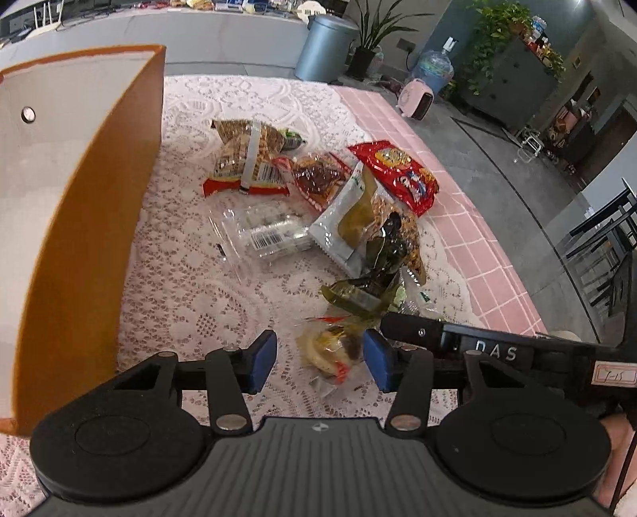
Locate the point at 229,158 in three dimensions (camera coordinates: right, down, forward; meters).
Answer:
(-0.079, -0.095, 0.243)

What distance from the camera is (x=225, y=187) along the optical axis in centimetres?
26.1

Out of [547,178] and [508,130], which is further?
[508,130]

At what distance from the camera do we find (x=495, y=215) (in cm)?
131.2

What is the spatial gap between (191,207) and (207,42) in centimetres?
147.4

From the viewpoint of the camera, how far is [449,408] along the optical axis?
224 mm

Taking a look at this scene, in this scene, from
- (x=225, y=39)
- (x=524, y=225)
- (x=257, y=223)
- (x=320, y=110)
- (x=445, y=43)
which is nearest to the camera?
(x=257, y=223)

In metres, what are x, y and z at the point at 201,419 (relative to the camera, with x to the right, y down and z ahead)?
(-0.076, 0.099, 0.163)

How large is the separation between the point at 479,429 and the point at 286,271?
0.674ft

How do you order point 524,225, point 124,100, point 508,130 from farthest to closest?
1. point 508,130
2. point 524,225
3. point 124,100

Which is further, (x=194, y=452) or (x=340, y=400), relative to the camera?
(x=340, y=400)

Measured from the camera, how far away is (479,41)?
166.7 cm

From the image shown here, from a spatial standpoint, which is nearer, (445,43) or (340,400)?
(340,400)

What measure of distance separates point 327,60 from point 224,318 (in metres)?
1.548

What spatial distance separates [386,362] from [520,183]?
2.358 m

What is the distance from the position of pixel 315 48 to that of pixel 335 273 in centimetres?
149.1

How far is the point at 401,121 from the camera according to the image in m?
0.508

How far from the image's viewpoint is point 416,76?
1.894 metres

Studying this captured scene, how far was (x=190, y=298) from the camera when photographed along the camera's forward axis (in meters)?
0.203

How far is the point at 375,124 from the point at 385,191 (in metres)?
0.190

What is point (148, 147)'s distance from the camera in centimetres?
22.1

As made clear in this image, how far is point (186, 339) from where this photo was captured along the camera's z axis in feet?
0.615

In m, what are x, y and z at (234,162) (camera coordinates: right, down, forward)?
(-0.074, -0.091, 0.244)
